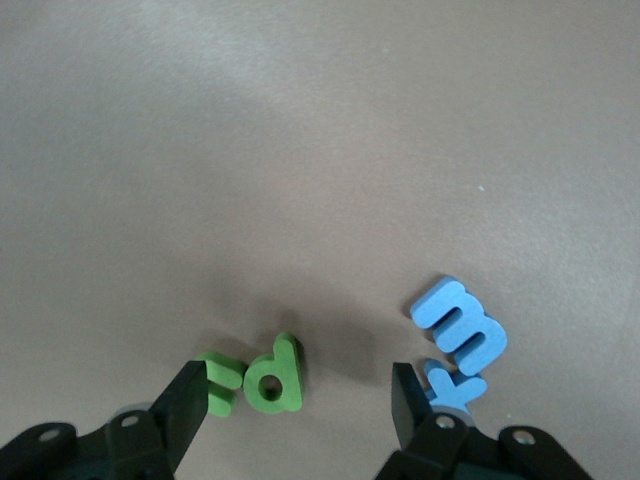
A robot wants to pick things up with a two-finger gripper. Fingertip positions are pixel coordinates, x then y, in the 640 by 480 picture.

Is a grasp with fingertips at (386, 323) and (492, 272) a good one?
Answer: Yes

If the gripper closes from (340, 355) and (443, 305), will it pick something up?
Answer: No

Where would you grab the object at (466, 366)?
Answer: [[398, 372], [527, 328]]

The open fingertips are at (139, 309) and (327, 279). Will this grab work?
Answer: No

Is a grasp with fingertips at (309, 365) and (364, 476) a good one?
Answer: No

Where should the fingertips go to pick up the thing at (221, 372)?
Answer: [[231, 451], [295, 290]]

